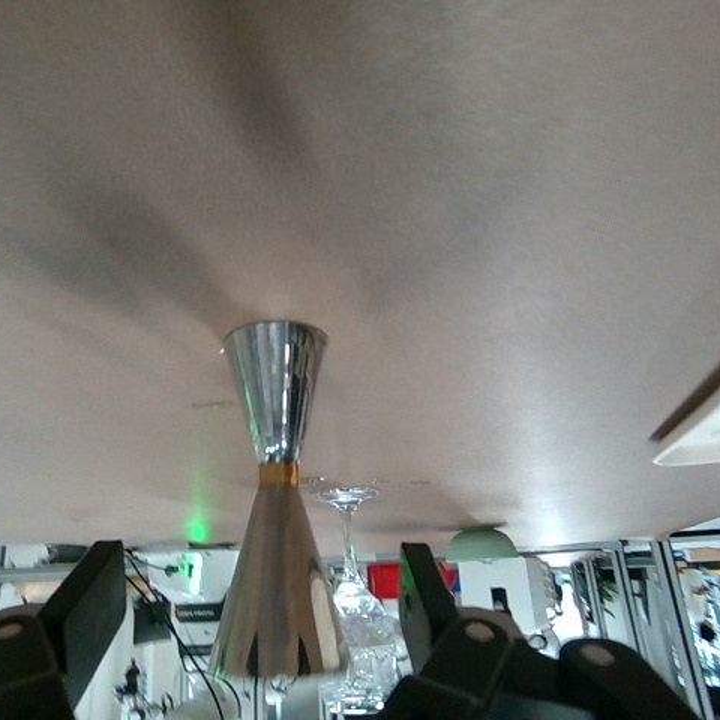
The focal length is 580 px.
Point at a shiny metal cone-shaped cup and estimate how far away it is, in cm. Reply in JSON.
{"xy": [281, 623], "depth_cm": 16.3}
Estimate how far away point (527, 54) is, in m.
0.11
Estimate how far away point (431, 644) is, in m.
0.12
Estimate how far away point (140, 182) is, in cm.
13.5
